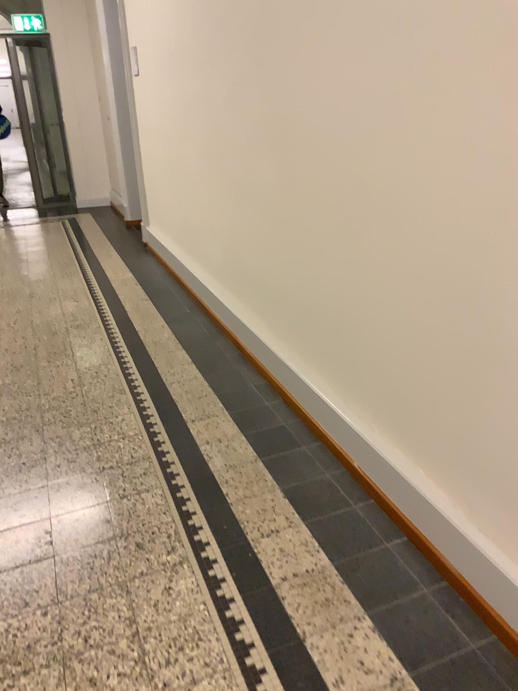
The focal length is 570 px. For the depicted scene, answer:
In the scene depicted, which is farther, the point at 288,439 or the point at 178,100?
the point at 178,100

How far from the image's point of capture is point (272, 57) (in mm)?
2305

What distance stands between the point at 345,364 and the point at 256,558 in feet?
2.59

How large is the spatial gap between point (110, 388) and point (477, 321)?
1997 millimetres

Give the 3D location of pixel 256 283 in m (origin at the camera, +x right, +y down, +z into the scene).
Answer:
(-0.01, -0.28, 2.94)

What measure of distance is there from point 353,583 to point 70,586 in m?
0.85

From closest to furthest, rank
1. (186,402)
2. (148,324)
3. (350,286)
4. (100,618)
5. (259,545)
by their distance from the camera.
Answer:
(100,618)
(259,545)
(350,286)
(186,402)
(148,324)

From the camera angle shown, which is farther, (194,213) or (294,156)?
(194,213)

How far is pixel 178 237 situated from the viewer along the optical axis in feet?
15.2

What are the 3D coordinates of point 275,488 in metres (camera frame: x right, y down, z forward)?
(0.06, 0.56, 2.12)

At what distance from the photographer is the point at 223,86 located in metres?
2.92

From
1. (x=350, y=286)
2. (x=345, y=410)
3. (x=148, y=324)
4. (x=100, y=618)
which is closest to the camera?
(x=100, y=618)

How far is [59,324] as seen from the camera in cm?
381

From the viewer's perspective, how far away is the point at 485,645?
148cm

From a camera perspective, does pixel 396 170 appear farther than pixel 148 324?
No

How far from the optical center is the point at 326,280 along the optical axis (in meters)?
2.20

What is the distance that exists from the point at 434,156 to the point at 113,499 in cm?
158

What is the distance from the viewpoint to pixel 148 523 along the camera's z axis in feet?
6.47

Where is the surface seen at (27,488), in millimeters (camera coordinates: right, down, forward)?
(-881, 575, 2182)

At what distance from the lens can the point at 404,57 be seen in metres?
1.53

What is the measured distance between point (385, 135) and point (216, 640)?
4.91 feet

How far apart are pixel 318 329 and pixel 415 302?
708 mm

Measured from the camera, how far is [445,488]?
5.58ft
